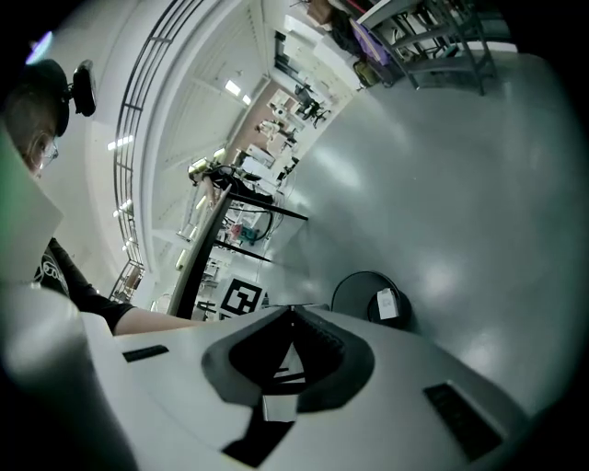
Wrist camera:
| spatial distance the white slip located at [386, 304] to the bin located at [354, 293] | 18 cm. |
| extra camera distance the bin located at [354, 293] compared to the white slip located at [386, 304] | 17 cm. |
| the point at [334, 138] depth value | 152 cm. |
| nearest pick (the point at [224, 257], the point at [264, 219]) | The point at [264, 219]. |
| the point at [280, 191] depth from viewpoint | 234 cm. |
